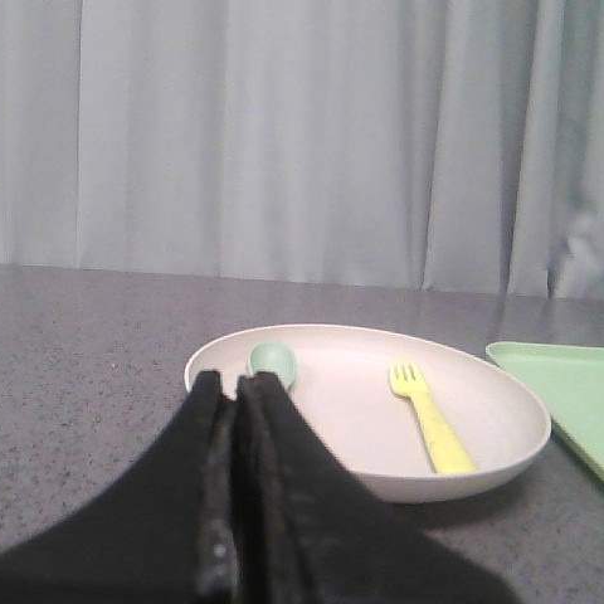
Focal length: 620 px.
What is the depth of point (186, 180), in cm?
76.7
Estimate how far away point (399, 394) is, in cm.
44.1
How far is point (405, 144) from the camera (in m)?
0.758
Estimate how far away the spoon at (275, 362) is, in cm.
45.6
